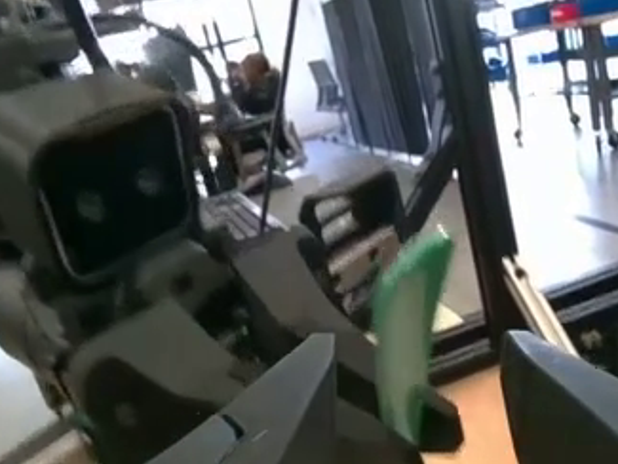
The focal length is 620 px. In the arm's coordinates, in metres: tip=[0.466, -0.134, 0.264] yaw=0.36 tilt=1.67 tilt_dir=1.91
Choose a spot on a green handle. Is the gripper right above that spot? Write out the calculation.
Green handle: pixel (407, 345)
Where the gripper would land: (413, 354)
Gap right in the picture ≈ -0.001 m
Gap up in the picture ≈ 0.001 m
Picture right, in the arm's axes = (cos(yaw), sin(yaw)) = (cos(0.36), sin(0.36)) = (0.936, 0.352)
Picture up, in the arm's axes = (-sin(yaw), cos(yaw)) = (-0.352, 0.936)
Move = gap right × picture right + gap up × picture up = -0.001 × (0.936, 0.352) + 0.001 × (-0.352, 0.936) = (-0.001, 0.001) m
Goal = tip + move = (0.466, -0.134) + (-0.001, 0.001) = (0.465, -0.133) m
Length of the move = √((-0.001)² + 0.001²) = 0.001 m
Lined up (within 0.02 m)? 0.001 < 0.02, so yes
